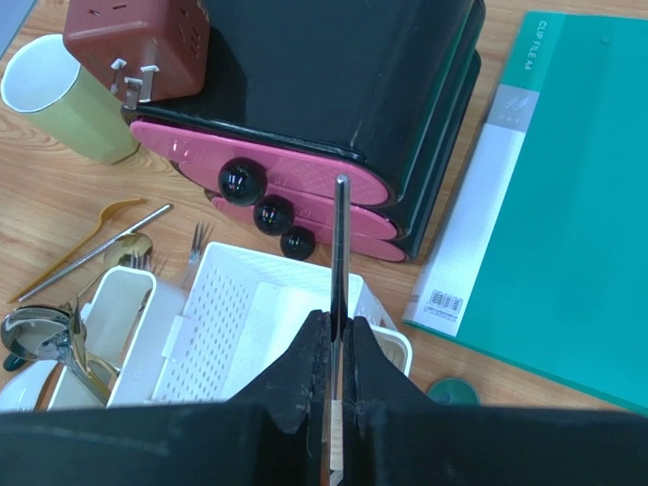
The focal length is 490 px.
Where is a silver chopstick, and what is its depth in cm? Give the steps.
Location: (141, 223)
Edges: (18, 300), (172, 204)
Apparent size = √((172 - 18)² + (300 - 204)²) = 181 px
True size ≈ 19.0 cm
Distance = focal length × true size / apparent size = 490 × 19.0 / 181 = 51.4 cm
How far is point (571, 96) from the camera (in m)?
0.416
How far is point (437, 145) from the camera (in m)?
0.343
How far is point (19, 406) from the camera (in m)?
0.442
